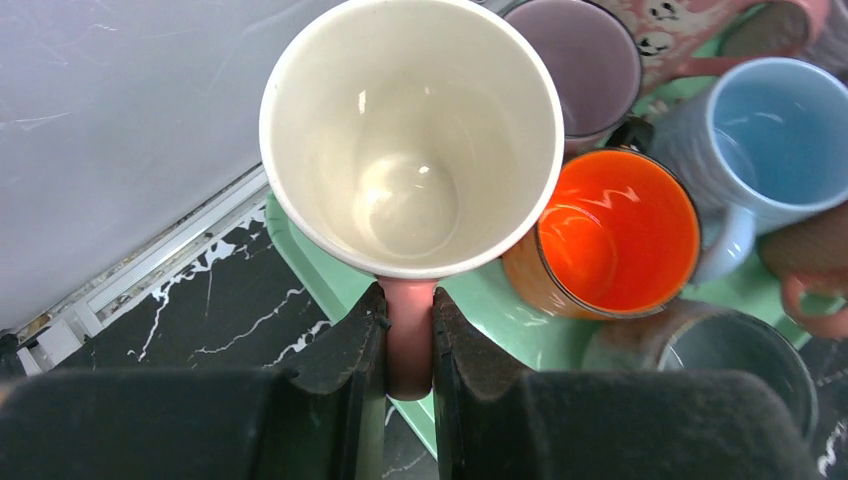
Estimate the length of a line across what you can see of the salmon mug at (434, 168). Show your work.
Actual size ≈ 7.3 cm
Endpoints: (311, 240), (557, 98)
Apparent size = √((557 − 311)² + (240 − 98)²) = 284 px
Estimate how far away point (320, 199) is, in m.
0.13
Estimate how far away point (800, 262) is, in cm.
26.9
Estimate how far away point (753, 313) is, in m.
0.30
